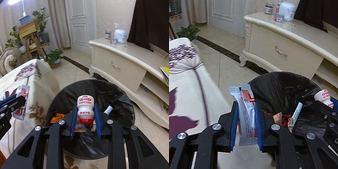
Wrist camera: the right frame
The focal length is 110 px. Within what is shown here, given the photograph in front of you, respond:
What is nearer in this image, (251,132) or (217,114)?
(251,132)

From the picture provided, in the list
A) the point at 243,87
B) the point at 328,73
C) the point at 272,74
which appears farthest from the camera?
the point at 328,73

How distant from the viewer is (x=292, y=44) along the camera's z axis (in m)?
0.714

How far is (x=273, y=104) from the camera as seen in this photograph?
0.332 metres

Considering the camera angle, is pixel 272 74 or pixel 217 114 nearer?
pixel 217 114

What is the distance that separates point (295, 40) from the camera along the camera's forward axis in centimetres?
66.4

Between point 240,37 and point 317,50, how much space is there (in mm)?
1265

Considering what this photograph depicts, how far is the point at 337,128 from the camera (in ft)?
0.285

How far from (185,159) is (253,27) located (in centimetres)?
91.3

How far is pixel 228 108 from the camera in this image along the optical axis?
0.167m

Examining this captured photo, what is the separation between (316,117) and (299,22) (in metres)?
0.916

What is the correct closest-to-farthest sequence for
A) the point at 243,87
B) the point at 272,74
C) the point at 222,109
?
the point at 243,87 < the point at 222,109 < the point at 272,74

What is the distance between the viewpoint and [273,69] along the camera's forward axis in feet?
3.080

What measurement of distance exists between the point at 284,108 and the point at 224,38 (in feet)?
4.879

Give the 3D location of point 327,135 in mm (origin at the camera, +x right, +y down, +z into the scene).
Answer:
(74, 51, 89)

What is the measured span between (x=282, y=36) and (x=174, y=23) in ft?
4.753

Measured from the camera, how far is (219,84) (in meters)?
0.987

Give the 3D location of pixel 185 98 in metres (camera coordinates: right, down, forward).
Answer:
(-0.110, 0.025, 0.162)

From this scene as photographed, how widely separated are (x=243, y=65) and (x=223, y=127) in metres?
1.104

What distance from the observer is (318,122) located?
11.76 inches

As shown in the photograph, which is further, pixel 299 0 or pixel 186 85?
pixel 299 0

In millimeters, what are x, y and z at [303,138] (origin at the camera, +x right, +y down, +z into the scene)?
(37, 39, 71)

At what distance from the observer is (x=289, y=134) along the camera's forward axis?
72 millimetres
